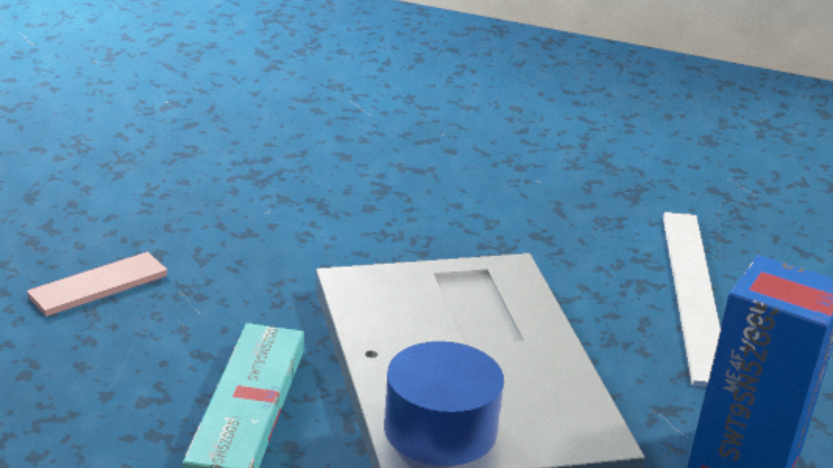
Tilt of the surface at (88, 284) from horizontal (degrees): 0°
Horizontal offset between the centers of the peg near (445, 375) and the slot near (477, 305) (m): 0.10 meters
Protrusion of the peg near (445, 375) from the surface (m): 0.03 meters
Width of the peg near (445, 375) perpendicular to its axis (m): 0.05 meters
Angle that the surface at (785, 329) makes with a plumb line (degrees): 0°
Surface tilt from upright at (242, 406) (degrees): 90°
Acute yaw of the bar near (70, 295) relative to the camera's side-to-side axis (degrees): 38°
